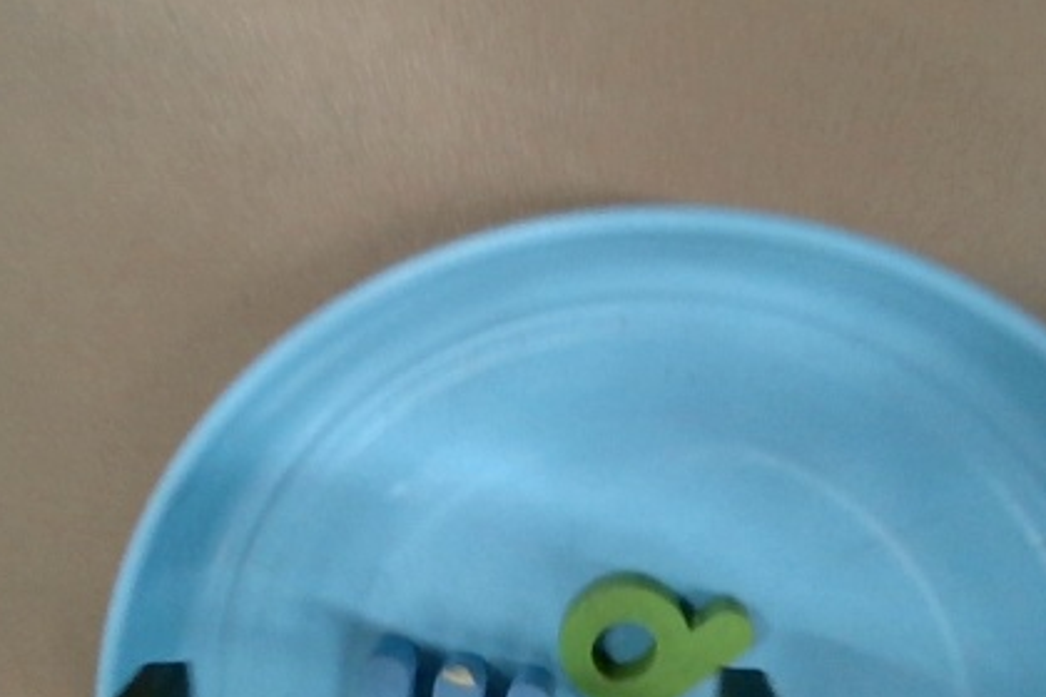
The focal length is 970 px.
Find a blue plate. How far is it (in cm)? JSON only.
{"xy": [785, 416], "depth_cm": 17.1}
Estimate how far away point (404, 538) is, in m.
0.184
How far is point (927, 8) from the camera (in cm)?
16.5
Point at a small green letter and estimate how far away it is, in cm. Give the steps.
Position in the image: (691, 650)
Edges: (613, 576), (687, 689)
Apparent span = √((687 - 613)² + (689 - 576)²) = 135 px
Actual span ≈ 2.4 cm
Depth = focal length · actual span / apparent span = 970 · 2.4 / 135 = 17.2 cm
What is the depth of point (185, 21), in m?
0.181
